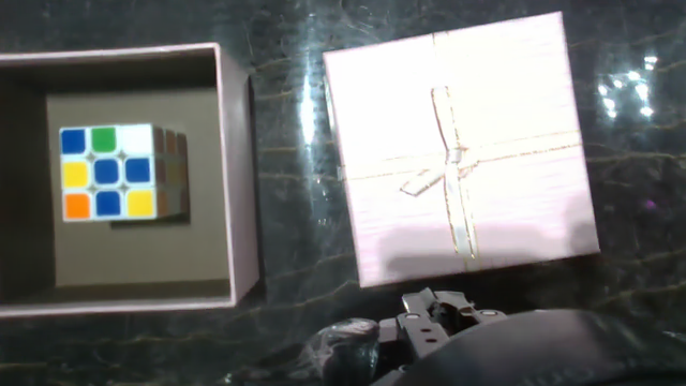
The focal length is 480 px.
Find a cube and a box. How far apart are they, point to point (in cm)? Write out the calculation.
Cube: pixel (122, 160), depth ≈ 28.5 cm
Box: pixel (453, 106), depth ≈ 30.3 cm
Offset across the image ≈ 20.1 cm
Depth offset = 30.3 - 28.5 = 1.8 cm
Distance = √(offset across the image² + depth offset²) = √(20.1² + 1.8²) = 20.2 cm
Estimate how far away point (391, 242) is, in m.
0.31
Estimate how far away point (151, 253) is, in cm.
34.1
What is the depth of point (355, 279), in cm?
34.0
